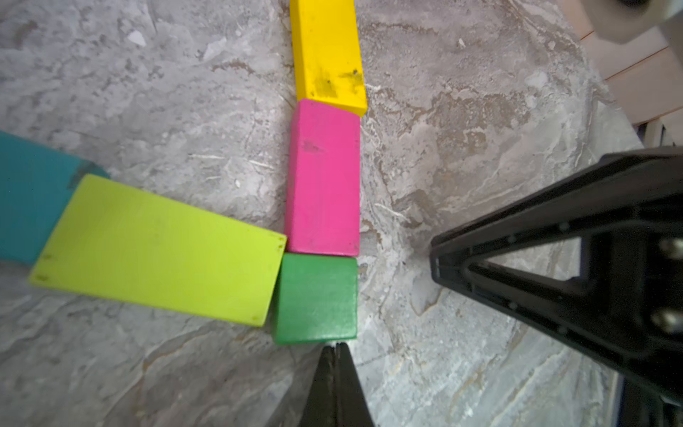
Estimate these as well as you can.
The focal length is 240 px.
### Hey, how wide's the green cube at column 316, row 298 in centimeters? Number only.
3.1

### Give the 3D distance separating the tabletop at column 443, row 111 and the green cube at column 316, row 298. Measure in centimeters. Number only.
13.5

